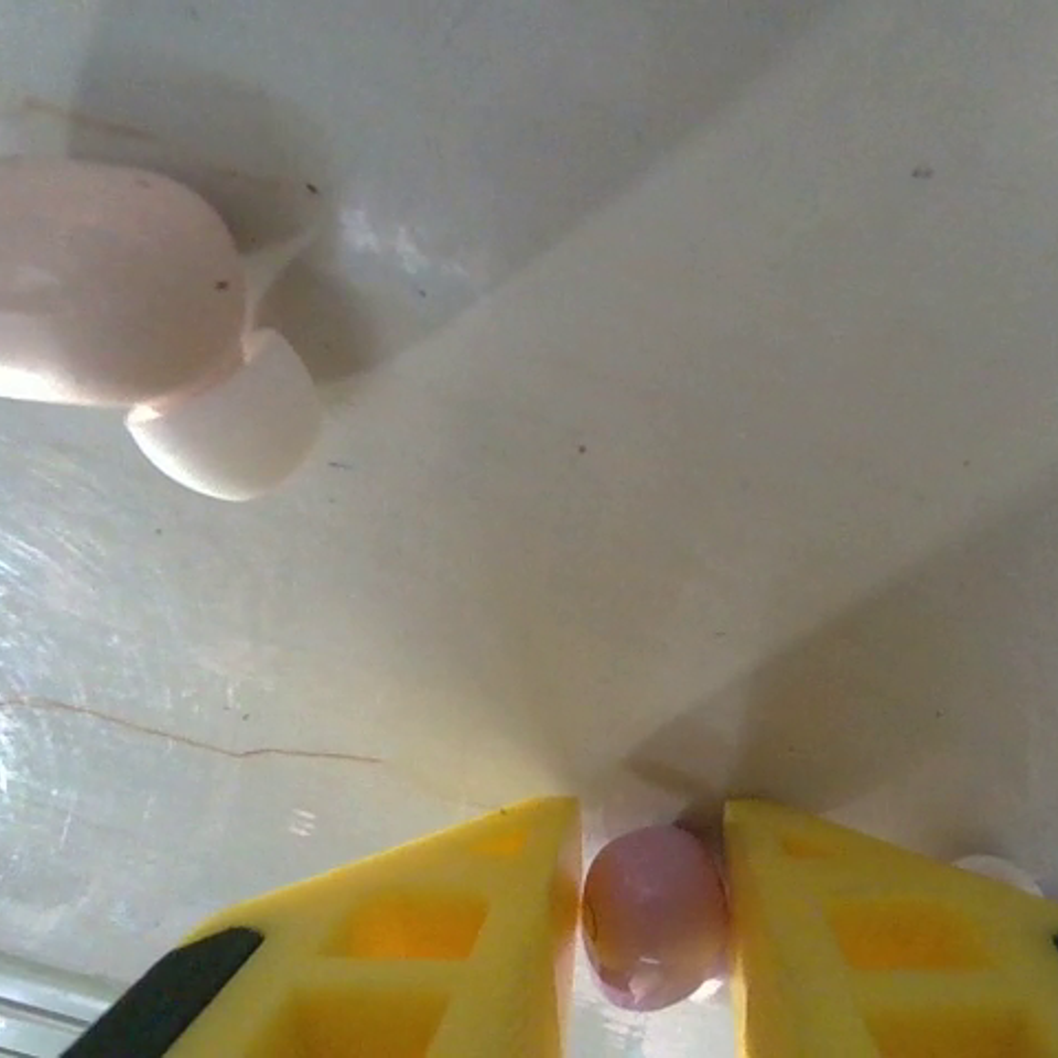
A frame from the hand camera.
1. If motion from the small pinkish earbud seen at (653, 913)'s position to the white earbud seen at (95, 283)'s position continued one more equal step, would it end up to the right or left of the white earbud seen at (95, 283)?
left
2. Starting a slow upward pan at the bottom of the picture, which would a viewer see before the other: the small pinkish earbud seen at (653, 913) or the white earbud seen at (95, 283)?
the small pinkish earbud
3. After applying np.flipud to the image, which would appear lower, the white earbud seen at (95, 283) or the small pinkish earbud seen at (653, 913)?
the white earbud
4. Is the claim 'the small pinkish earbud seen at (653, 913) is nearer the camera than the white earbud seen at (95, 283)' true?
no
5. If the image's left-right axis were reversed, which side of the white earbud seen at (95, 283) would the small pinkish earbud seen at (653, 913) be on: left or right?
left
